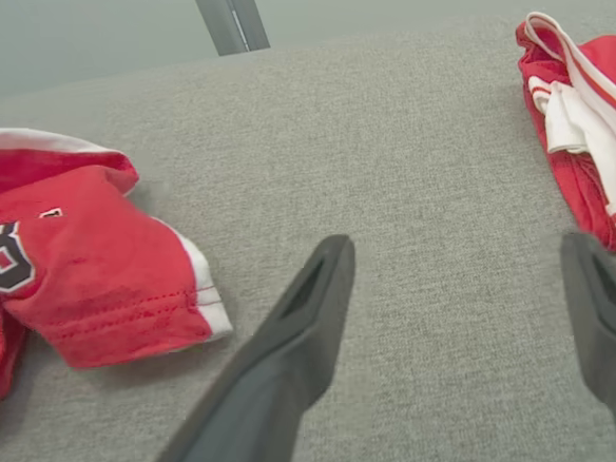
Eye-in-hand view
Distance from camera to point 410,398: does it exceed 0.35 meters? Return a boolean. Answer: False
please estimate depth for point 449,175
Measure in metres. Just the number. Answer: 0.238
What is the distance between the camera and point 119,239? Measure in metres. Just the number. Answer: 0.203
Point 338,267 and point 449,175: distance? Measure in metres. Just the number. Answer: 0.155
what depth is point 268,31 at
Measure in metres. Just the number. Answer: 0.747
